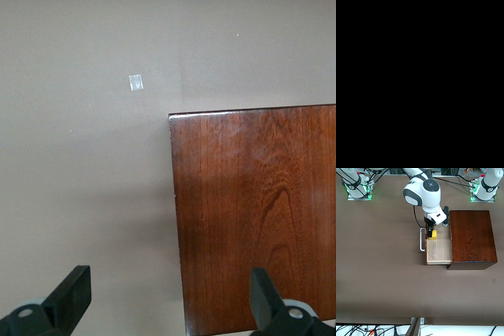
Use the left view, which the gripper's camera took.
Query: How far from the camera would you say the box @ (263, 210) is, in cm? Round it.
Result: 39 centimeters
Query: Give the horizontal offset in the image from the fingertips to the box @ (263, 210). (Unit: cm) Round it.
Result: right 12 centimeters
